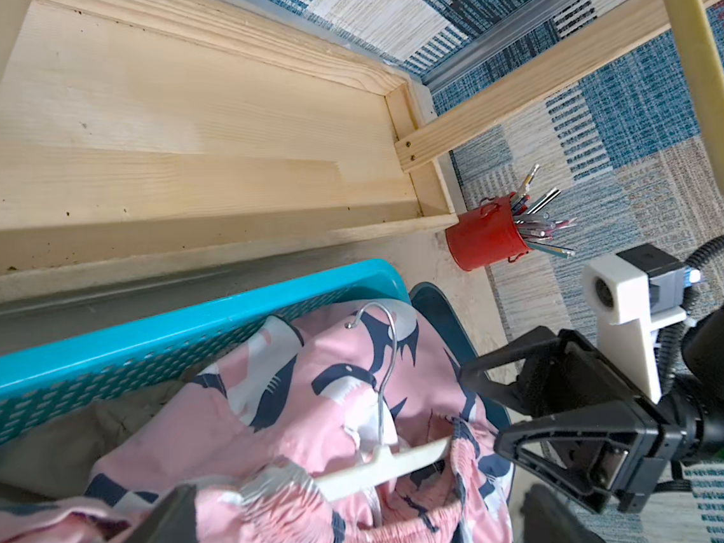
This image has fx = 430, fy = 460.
[request] At what distance from the camera does the surface at (46,105) appear?
[reply] 28.4 centimetres.
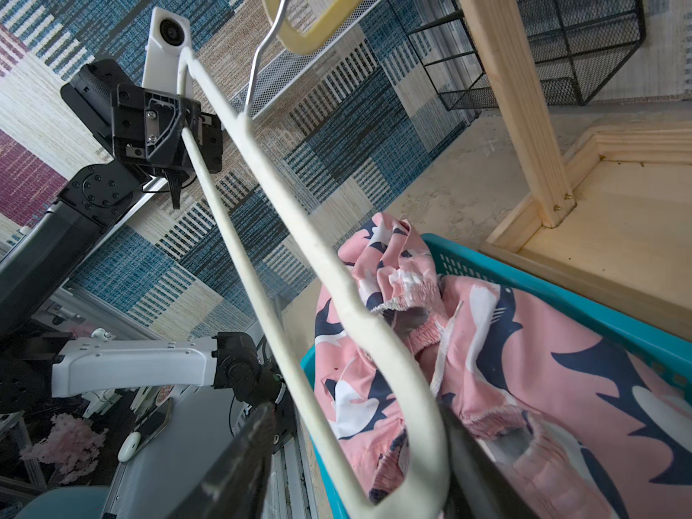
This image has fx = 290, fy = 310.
[request] At what distance from the camera does the surface at (475,394) appear?
[reply] 20.0 centimetres.
